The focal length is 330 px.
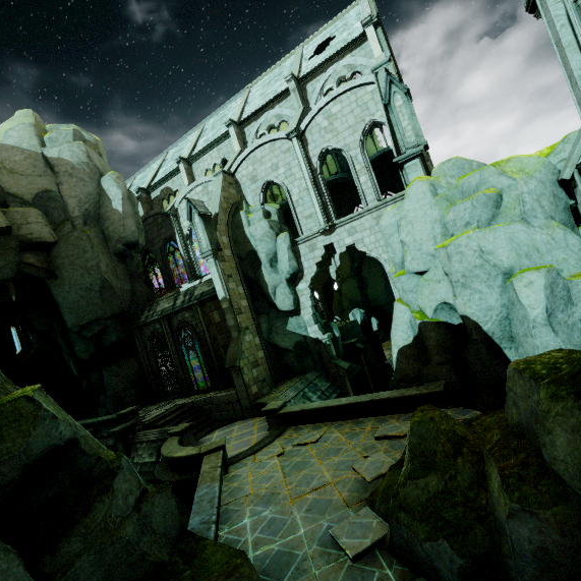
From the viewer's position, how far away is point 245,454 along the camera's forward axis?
42.5 feet

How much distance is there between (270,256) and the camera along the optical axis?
21.1 metres

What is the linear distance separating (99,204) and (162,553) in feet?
77.7

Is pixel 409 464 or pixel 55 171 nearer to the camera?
pixel 409 464

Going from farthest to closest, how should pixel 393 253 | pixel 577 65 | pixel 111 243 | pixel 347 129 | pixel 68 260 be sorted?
pixel 111 243
pixel 68 260
pixel 347 129
pixel 393 253
pixel 577 65

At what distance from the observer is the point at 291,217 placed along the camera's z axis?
129ft

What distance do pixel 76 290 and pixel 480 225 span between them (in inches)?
927

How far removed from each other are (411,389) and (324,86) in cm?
2119

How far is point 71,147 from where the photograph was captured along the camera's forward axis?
2310 centimetres

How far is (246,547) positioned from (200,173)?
1094 inches

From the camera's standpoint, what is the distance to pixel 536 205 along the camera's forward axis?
384 inches

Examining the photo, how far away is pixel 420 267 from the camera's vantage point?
12.7 m

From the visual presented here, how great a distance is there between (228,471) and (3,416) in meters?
8.39

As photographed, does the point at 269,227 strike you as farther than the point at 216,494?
Yes

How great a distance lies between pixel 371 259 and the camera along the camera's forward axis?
32.8m

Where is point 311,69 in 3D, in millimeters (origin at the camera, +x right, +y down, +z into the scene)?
(1496, -15441, 22887)

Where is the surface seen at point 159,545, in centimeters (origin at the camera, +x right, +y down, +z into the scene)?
(-256, 498, 631)

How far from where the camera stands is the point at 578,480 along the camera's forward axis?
3470 mm

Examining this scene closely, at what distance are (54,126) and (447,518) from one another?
33.3 metres

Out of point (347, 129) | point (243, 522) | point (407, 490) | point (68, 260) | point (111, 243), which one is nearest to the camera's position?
point (407, 490)

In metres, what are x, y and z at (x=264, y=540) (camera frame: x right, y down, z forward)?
(-0.62, 5.88, 7.61)

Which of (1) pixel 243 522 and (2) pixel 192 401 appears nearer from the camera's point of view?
(1) pixel 243 522

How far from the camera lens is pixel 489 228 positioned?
392 inches
